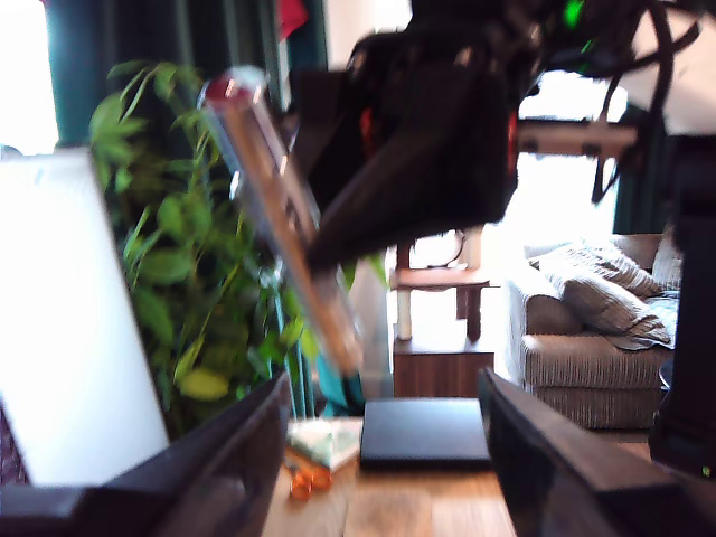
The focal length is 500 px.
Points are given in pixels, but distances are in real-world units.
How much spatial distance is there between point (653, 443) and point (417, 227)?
19.19 inches

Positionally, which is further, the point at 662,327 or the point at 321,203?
the point at 662,327

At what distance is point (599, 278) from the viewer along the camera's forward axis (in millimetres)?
2282

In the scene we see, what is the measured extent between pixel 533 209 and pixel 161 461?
3036 millimetres

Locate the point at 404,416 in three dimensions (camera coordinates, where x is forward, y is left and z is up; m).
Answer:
(0.778, -0.052, -0.212)

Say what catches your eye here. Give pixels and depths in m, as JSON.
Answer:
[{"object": "flat black case", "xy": [424, 431], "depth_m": 0.737}]

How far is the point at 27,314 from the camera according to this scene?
1.243 ft

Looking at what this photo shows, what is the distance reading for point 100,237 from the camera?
0.462 metres

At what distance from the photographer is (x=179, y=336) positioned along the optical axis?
0.623 meters

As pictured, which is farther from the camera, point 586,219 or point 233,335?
point 586,219

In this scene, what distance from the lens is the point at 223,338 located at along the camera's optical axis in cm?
63.5

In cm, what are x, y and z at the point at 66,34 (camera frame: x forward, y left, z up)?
(70.6, 42.3, 34.2)

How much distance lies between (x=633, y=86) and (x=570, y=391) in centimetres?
200.3

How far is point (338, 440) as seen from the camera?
0.737m

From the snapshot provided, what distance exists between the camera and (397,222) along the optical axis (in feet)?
0.585

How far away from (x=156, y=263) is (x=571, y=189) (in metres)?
2.730

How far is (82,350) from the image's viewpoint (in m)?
0.427

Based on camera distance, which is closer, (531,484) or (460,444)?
(531,484)
